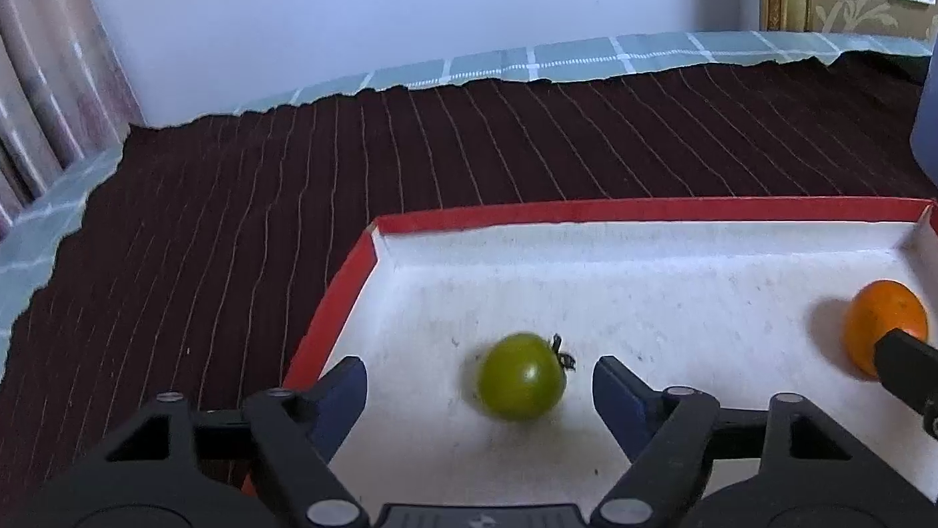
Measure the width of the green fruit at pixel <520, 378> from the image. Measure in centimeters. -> 3.2 centimeters.
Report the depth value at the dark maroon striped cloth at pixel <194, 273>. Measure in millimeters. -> 303 millimeters.
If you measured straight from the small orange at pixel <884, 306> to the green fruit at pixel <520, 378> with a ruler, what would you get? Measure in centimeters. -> 15.4 centimeters.
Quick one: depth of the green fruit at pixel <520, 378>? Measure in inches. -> 6.9 inches.
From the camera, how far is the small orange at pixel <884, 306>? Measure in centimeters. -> 15.4 centimeters.
